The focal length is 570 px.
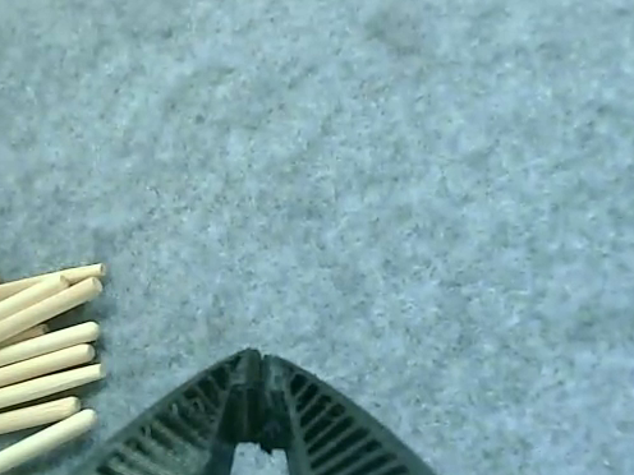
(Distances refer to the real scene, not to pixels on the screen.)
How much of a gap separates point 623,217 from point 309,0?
11.7cm

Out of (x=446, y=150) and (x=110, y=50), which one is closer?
(x=446, y=150)

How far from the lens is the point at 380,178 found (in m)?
0.17

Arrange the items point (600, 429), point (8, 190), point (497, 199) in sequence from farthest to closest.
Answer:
point (8, 190), point (497, 199), point (600, 429)

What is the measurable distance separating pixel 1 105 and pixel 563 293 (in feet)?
0.64

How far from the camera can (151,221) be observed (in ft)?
0.59

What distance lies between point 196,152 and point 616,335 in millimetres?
129

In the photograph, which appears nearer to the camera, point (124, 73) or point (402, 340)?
point (402, 340)

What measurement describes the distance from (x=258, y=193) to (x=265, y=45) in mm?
52

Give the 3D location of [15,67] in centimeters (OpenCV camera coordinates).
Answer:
(-11.0, -6.2, 21.1)

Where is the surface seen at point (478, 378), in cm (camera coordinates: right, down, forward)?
(4.1, 3.6, 14.5)

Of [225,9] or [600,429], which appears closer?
[600,429]

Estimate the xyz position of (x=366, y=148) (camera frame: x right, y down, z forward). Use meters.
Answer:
(0.015, -0.026, 0.172)

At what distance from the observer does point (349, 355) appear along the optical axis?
153 millimetres

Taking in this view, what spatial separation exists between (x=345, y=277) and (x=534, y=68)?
3.20 inches

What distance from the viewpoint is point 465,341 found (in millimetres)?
149

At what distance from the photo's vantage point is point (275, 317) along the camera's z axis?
0.16m

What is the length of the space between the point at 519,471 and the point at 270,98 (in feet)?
0.42

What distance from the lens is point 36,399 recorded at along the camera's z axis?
0.542ft

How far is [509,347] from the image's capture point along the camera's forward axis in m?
0.15

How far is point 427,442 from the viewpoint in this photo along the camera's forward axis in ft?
0.47

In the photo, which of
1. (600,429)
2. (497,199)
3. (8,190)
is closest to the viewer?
(600,429)

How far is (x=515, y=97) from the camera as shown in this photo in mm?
168
